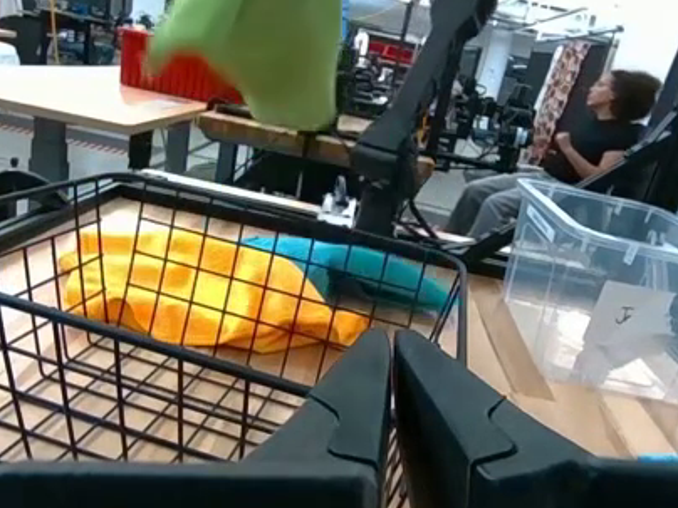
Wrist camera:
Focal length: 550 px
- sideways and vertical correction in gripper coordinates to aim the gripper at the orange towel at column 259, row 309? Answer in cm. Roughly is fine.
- Left by 8 cm; down by 13 cm
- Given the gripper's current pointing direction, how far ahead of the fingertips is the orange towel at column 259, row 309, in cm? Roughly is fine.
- ~31 cm
